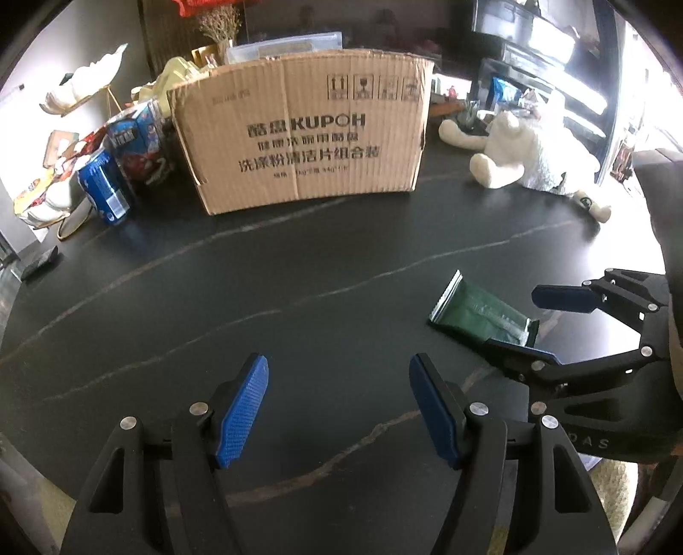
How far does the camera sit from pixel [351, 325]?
8 in

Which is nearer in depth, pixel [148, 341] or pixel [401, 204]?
Pixel [148, 341]

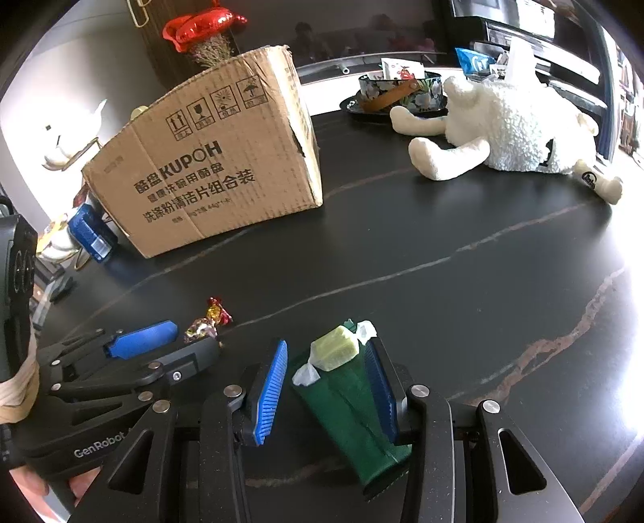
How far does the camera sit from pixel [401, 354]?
5 in

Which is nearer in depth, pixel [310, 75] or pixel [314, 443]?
Pixel [314, 443]

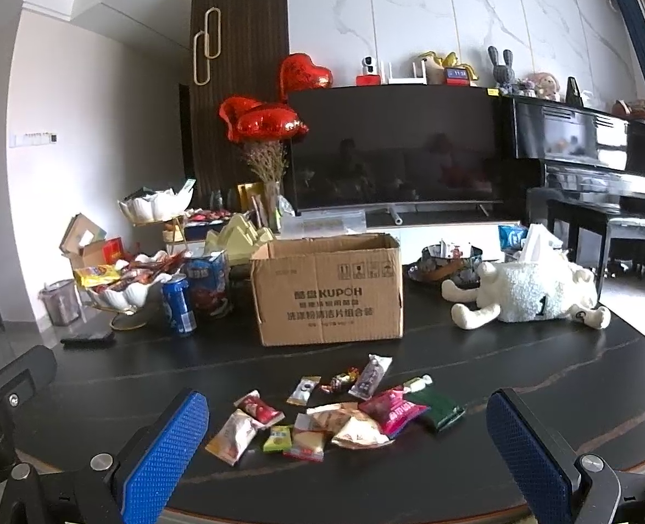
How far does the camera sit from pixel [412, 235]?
65 in

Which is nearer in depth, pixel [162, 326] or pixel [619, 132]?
Pixel [162, 326]

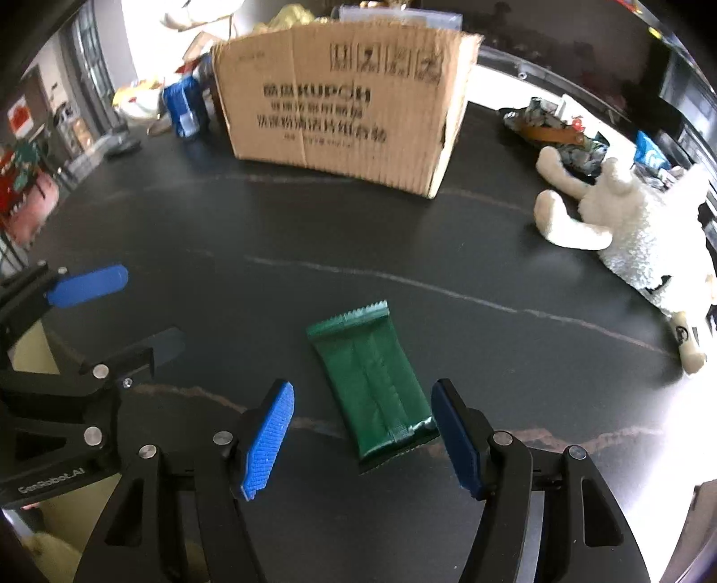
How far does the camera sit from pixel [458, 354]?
7 in

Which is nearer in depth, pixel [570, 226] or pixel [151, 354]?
Pixel [151, 354]

